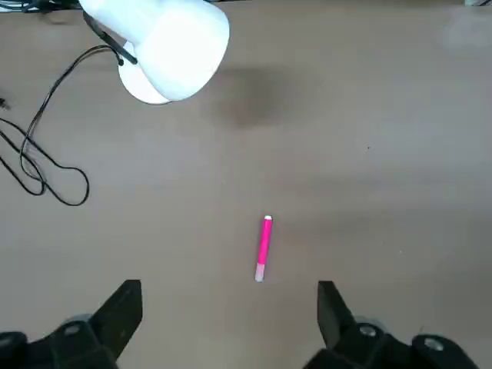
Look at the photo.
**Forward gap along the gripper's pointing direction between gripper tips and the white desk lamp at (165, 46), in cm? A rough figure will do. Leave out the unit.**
16

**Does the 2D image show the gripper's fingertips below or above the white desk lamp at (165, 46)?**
Below

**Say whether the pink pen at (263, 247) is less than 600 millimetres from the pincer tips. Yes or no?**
Yes

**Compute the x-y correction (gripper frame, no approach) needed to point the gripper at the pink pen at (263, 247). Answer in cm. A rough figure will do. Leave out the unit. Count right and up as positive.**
(3, -12)

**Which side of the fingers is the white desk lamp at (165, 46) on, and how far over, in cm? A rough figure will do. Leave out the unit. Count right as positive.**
-7

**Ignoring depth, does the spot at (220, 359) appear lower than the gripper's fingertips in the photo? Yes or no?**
Yes

